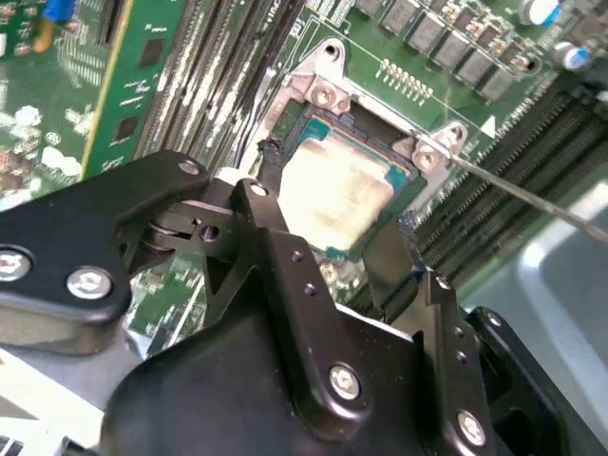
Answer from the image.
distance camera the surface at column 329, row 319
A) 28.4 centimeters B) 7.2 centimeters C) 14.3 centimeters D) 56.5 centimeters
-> B
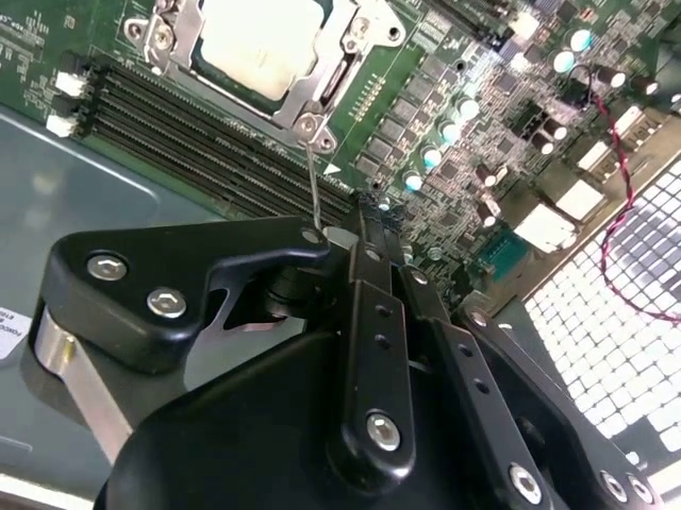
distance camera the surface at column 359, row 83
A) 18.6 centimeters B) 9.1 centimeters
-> A
